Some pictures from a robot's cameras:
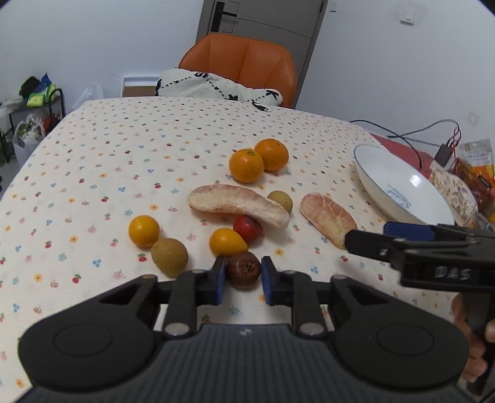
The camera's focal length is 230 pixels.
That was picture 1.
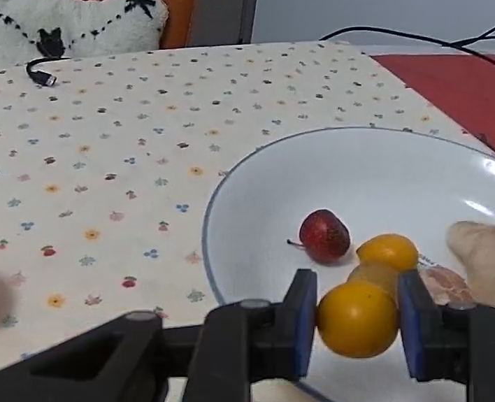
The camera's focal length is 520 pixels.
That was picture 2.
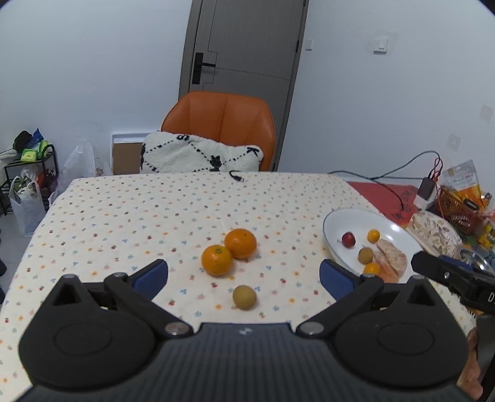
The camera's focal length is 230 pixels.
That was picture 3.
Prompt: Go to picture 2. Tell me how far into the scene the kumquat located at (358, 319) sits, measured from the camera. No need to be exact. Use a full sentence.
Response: Seen from the camera, the kumquat located at (358, 319) lies at a depth of 131 mm.

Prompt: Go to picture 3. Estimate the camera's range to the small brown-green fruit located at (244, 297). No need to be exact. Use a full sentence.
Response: The z-distance from the camera to the small brown-green fruit located at (244, 297) is 237 mm.

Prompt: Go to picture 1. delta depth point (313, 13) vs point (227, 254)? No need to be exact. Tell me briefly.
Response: The extra depth of point (313, 13) over point (227, 254) is 1083 mm.

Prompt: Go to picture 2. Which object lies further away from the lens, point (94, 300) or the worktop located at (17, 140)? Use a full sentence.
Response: Comparing the worktop located at (17, 140) and point (94, 300), the more distant object is the worktop located at (17, 140).

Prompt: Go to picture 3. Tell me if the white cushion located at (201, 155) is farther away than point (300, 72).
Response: no

